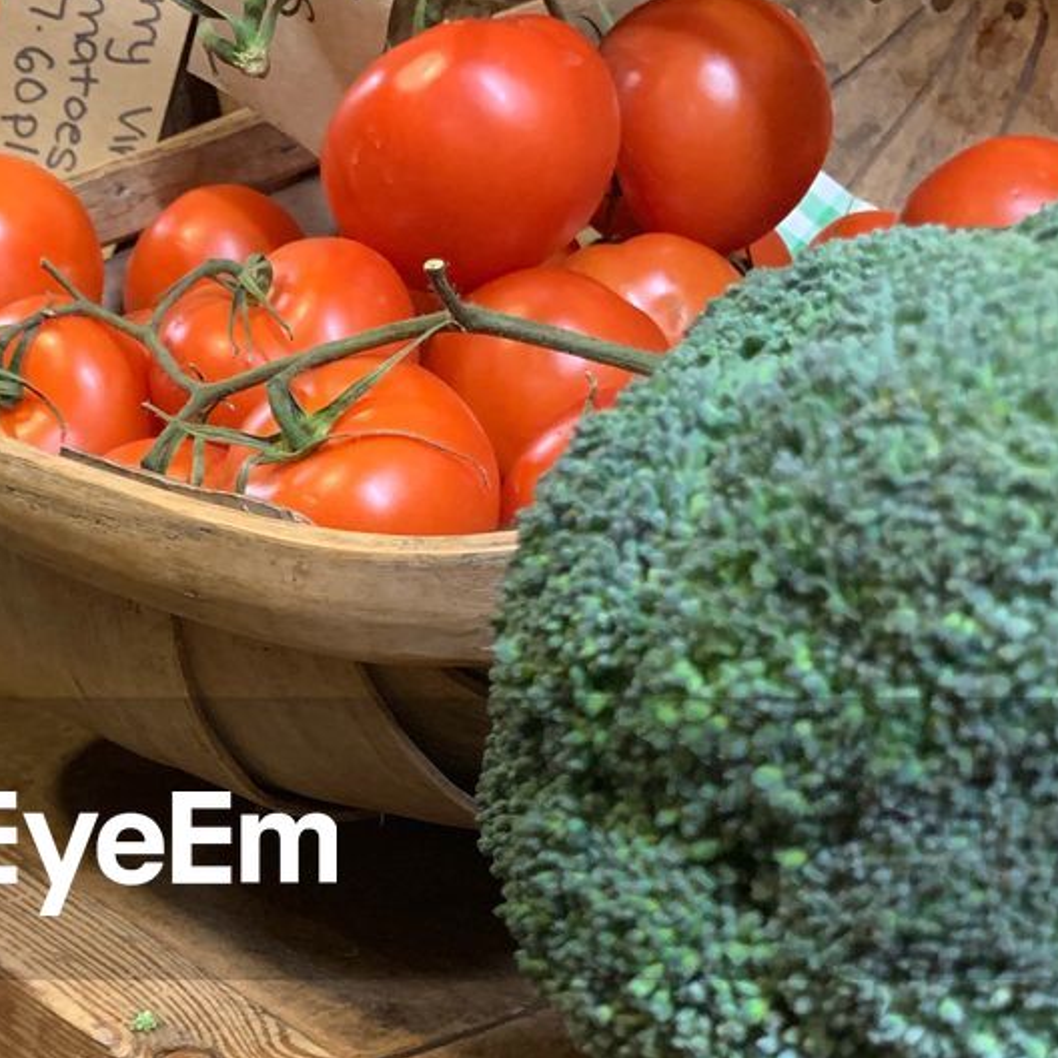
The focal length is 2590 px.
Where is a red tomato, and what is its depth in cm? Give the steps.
Position in the image: (473, 147)
Endpoints: (333, 211), (612, 83)
Span in the image = √((612 - 333)² + (211 - 83)²) = 307 px
Physical span ≈ 7.4 cm
Distance = focal length × physical span / span in the image = 2590 × 7.4 / 307 = 62.4 cm
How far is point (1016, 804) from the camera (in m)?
0.421
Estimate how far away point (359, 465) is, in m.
0.565
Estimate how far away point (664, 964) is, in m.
0.450
